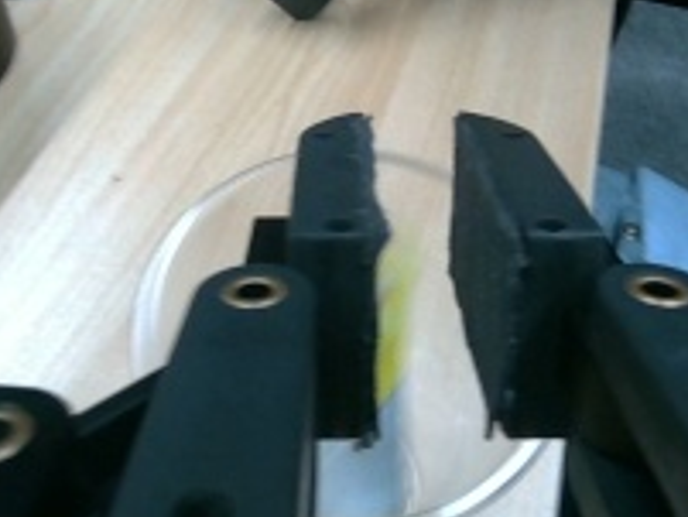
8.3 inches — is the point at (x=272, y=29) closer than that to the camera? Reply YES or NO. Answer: NO
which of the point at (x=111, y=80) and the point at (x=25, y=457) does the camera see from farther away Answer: point at (x=111, y=80)
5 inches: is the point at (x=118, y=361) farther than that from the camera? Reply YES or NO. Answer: YES
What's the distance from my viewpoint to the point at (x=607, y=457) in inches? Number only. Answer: 3
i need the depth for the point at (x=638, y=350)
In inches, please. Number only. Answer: 3
